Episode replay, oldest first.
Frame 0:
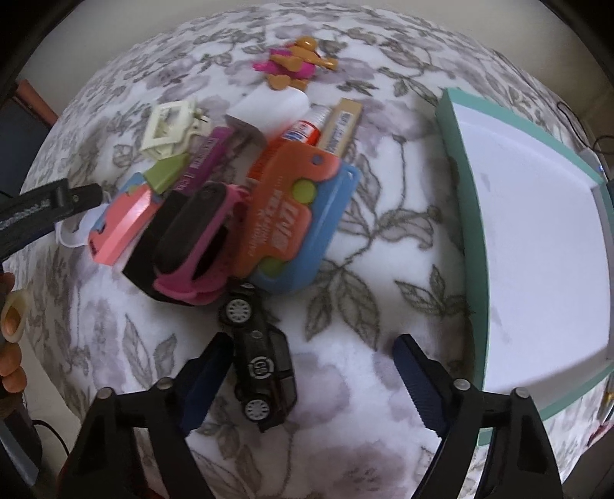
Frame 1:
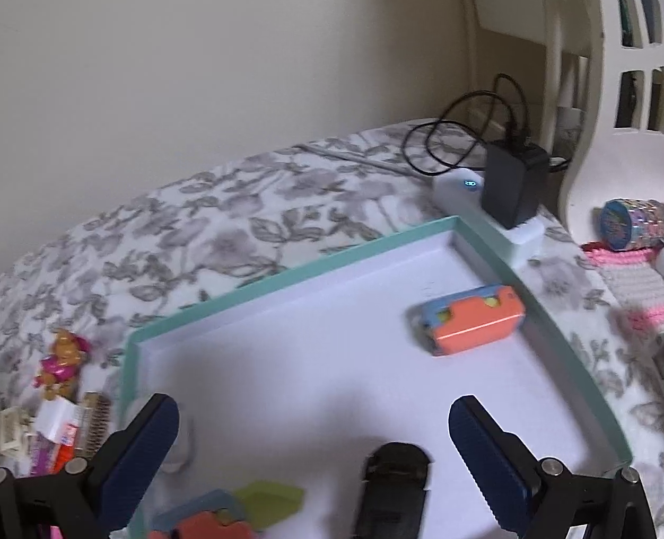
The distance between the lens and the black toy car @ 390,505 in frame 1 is 12.6 cm.
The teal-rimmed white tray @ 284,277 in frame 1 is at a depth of 24.6 cm.
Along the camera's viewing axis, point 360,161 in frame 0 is 13.8 cm out.
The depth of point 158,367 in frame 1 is 23.3 cm.
